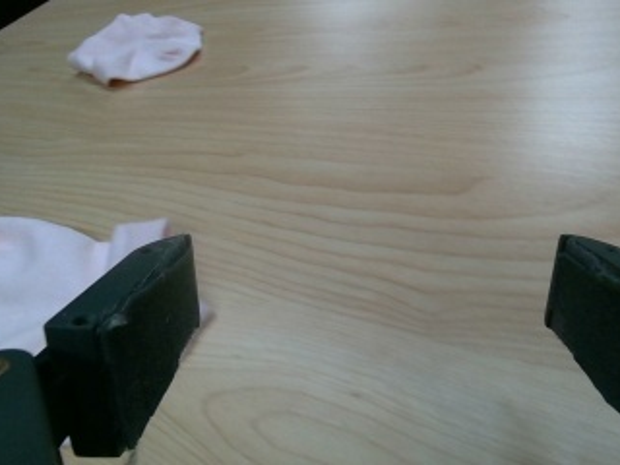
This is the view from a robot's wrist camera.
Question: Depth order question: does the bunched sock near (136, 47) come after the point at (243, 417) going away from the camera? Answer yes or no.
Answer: Yes.

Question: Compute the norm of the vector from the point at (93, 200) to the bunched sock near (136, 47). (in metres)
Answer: 0.18 m.

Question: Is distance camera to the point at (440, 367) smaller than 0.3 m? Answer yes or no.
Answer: Yes.

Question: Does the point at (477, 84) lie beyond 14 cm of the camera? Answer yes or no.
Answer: Yes.

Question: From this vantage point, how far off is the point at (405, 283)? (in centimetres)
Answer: 16 cm.

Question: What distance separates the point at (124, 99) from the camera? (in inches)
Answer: 13 in.

